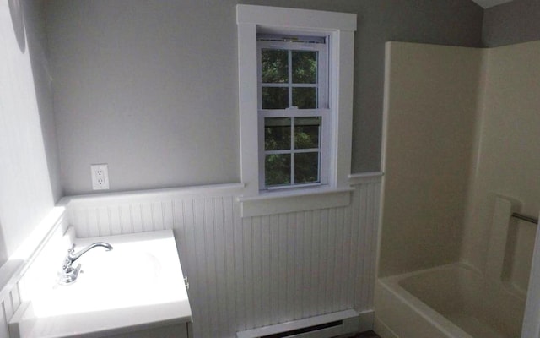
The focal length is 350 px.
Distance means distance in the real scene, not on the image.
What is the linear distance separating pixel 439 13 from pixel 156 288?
7.37ft

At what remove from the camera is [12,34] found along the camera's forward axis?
1186 millimetres

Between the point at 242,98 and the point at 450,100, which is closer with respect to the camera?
the point at 242,98

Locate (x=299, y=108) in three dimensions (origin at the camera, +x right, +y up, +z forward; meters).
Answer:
(0.17, 0.36, 2.12)

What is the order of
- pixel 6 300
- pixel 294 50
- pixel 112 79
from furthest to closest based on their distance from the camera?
pixel 294 50, pixel 112 79, pixel 6 300

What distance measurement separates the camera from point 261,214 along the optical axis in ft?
6.63

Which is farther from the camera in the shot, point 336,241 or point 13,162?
point 336,241

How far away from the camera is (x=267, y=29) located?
194 cm

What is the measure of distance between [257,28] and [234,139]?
61 cm

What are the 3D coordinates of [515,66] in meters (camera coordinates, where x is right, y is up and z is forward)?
(1.52, 0.64, 2.19)

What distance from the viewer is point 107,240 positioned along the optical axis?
5.58 feet

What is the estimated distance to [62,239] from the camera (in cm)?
151

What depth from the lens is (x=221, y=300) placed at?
204 centimetres

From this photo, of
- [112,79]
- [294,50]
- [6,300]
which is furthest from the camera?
[294,50]

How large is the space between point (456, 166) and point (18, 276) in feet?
8.11

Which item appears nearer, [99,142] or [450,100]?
[99,142]

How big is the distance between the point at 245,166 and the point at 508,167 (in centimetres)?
169

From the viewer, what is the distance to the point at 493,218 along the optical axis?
2.36 m

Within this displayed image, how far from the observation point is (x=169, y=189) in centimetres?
183

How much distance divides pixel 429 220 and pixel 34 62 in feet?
7.85

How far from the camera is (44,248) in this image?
1262mm

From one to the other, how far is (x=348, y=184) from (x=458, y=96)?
958mm

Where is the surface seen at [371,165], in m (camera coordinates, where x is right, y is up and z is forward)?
(0.64, 0.02, 2.24)
